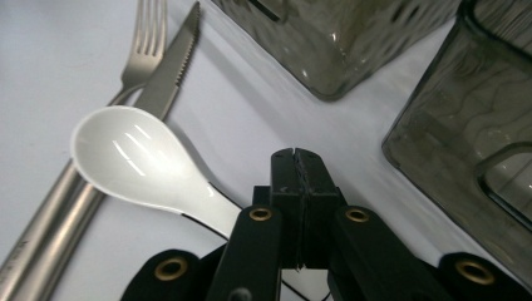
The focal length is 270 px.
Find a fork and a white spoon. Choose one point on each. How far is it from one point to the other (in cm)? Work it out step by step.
Fork: pixel (34, 265), depth ≈ 12.6 cm
White spoon: pixel (132, 159), depth ≈ 13.4 cm
Gap across the image ≈ 6.4 cm
Depth gap = 13.4 − 12.6 = 0.8 cm
Distance = √(gap across the image² + depth gap²) = √(6.4² + 0.8²) = 6.4 cm
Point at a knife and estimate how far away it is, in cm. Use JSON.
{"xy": [153, 102], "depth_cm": 15.7}
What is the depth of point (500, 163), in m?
0.082
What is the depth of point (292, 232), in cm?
7.5
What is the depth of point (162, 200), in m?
0.124
